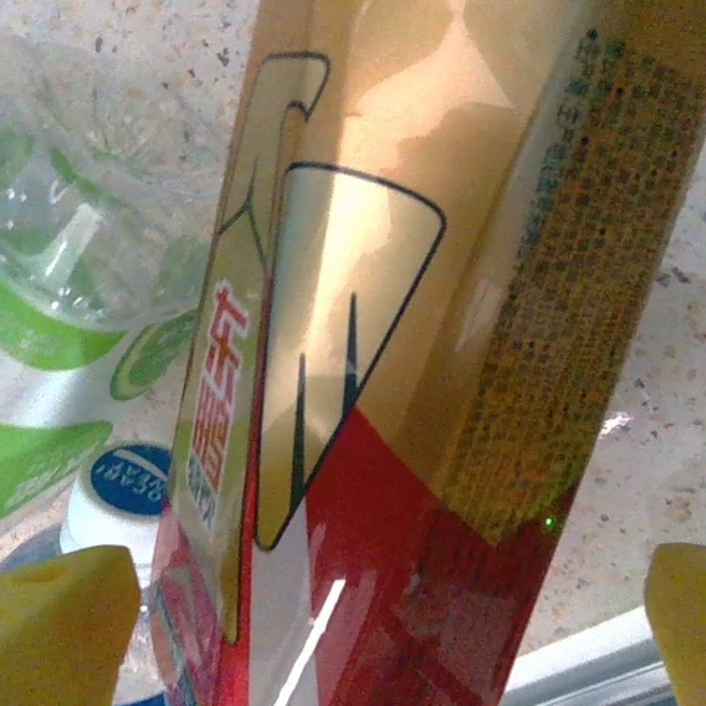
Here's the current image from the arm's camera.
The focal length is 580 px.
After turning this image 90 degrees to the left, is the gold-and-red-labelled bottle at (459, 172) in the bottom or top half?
Top
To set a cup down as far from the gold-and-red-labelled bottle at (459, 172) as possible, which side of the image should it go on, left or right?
Left
